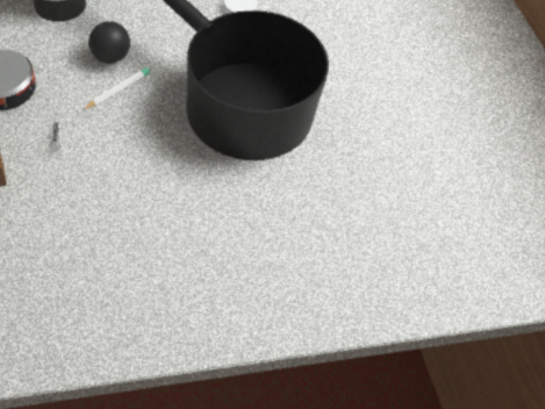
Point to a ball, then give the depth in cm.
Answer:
(109,42), 93.8 cm

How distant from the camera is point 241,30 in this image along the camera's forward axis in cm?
95.4

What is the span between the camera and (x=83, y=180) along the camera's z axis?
87.3cm

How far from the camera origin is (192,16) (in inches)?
35.93

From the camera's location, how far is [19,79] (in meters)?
0.90

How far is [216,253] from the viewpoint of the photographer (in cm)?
84.2

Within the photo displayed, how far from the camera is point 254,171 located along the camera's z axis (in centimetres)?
91.2

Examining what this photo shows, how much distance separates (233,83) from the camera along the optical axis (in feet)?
3.22

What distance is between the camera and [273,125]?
866mm
